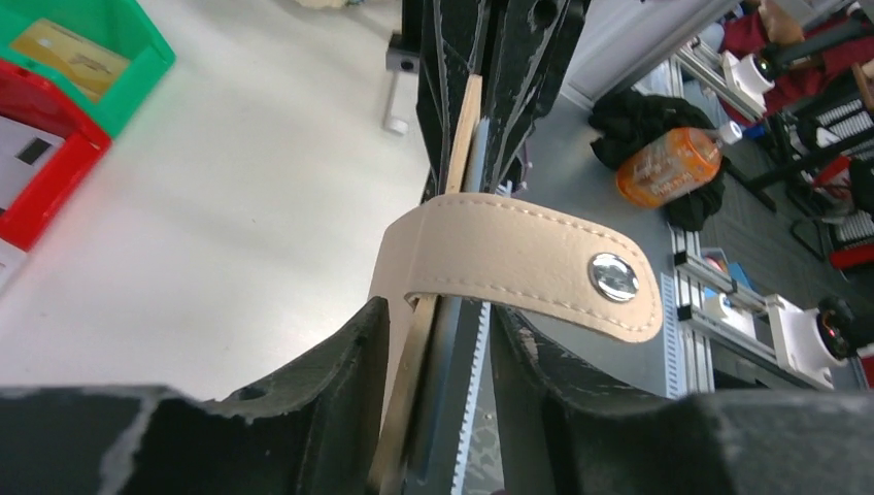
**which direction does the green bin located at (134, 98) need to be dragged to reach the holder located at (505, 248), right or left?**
right

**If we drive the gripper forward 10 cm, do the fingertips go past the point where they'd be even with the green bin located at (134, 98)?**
nope

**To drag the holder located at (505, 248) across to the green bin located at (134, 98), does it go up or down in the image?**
up

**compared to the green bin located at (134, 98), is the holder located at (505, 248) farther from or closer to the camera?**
closer

